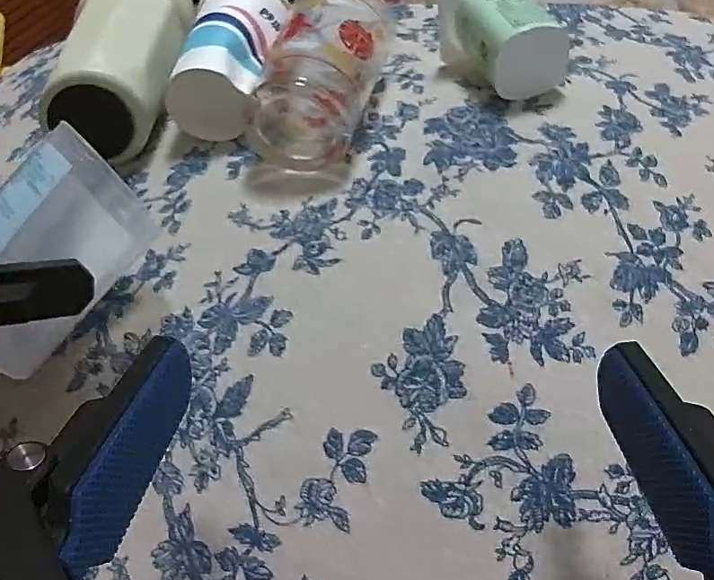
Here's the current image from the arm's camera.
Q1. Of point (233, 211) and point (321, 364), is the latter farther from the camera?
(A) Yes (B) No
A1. B

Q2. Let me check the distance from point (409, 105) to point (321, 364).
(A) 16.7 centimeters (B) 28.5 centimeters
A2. A

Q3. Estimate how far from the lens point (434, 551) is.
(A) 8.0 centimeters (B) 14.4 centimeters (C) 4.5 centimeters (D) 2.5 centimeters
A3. B

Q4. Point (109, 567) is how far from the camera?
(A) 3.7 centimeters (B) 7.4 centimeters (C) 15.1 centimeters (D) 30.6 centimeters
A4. C

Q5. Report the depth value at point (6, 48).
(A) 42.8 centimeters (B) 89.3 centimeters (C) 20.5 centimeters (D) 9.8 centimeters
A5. B

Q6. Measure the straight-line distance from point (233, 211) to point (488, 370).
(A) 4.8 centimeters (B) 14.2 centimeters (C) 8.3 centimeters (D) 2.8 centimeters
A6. B

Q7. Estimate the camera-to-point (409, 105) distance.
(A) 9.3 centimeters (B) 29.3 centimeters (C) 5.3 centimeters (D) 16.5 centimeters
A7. B

